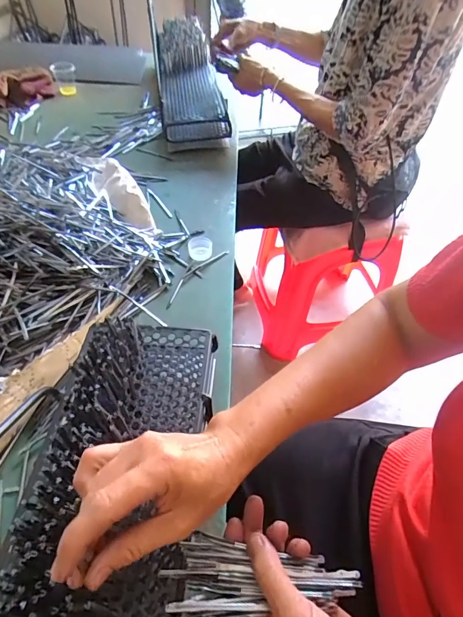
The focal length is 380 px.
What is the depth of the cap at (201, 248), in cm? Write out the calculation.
Endpoints: (200, 235), (200, 262)
True size: about 4.6 cm
Size in the image = 262 - 235 = 27 px
Depth = focal length * true size / size in the image = 380 * 4.6 / 27 = 64.7 cm
